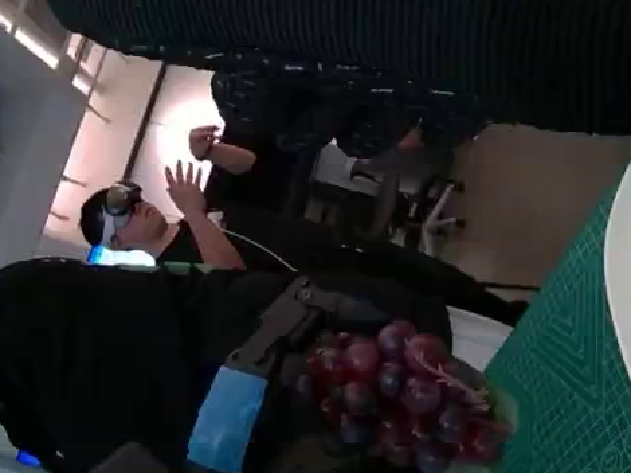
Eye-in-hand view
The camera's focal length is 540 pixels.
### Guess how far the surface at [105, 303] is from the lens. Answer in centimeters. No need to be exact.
Roughly 64 centimeters.

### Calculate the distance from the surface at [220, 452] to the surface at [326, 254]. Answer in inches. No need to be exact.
About 34 inches apart.

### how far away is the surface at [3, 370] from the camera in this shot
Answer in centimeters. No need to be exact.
Roughly 61 centimeters.

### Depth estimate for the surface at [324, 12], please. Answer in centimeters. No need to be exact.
That's 8 centimeters.

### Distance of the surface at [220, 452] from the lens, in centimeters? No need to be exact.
25 centimeters or so.

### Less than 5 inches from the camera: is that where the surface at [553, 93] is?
yes

